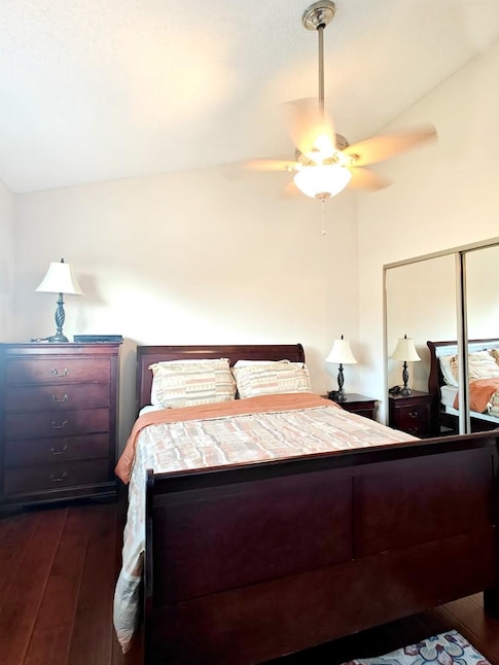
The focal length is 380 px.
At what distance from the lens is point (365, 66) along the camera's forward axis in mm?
2410

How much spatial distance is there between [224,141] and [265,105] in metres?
0.57

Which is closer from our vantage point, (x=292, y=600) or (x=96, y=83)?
(x=292, y=600)

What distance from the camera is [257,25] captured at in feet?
6.04

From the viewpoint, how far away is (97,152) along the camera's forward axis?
2.81 metres

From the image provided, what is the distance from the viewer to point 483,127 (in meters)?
2.56

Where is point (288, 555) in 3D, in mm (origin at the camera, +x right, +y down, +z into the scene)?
(146, 802, 1404)

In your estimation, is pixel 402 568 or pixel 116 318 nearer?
pixel 402 568

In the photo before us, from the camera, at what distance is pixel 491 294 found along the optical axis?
2.68 m

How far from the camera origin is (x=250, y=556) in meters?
1.37

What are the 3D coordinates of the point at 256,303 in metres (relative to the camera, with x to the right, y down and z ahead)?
(0.08, -0.30, 3.74)

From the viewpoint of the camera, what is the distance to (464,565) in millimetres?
1613

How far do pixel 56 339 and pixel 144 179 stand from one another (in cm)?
162

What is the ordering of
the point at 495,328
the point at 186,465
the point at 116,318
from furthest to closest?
1. the point at 116,318
2. the point at 495,328
3. the point at 186,465

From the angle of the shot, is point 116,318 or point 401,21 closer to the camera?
point 401,21

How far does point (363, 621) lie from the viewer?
4.85 ft

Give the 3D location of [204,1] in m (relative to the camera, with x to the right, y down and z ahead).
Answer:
(-0.20, -1.47, 1.63)

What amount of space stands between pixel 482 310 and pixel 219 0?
2.57m

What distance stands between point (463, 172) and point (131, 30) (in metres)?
2.42

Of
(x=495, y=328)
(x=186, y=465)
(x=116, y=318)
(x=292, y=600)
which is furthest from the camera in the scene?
(x=116, y=318)

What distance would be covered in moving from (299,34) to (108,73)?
1.04 m

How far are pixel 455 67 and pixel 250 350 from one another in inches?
111

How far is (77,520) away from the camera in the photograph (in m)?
2.73
